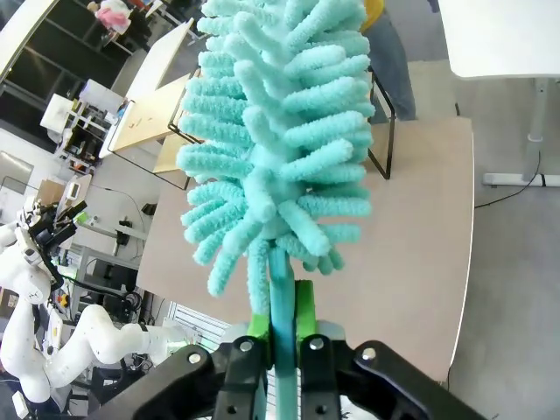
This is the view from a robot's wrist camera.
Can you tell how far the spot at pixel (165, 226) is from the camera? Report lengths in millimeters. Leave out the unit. 1222
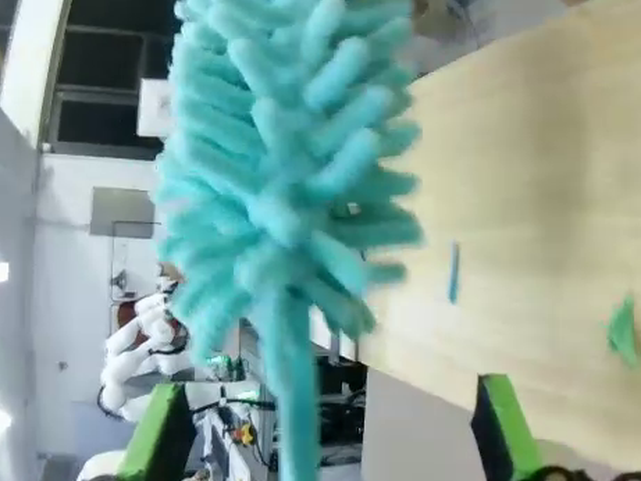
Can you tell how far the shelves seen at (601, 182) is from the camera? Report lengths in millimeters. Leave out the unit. 376
